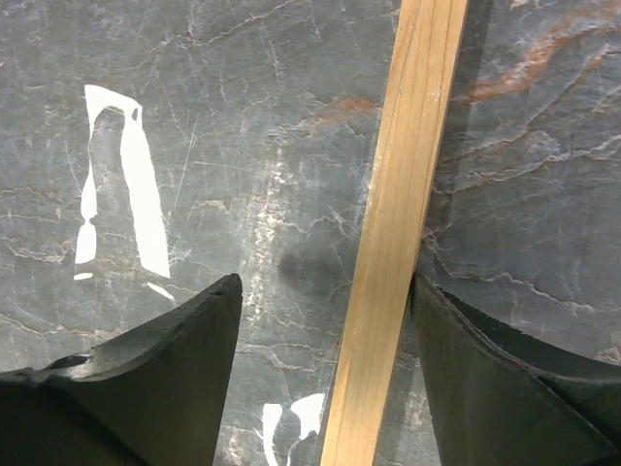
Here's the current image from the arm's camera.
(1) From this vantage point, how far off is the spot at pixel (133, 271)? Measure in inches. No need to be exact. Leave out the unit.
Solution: 8
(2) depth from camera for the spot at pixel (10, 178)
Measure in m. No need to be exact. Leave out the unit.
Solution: 0.21
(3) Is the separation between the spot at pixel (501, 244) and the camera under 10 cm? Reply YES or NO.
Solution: NO
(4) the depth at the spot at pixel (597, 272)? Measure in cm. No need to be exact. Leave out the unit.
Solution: 13
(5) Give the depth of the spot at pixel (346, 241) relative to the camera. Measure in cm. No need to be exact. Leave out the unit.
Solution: 16
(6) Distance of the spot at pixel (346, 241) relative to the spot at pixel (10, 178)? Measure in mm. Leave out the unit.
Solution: 173
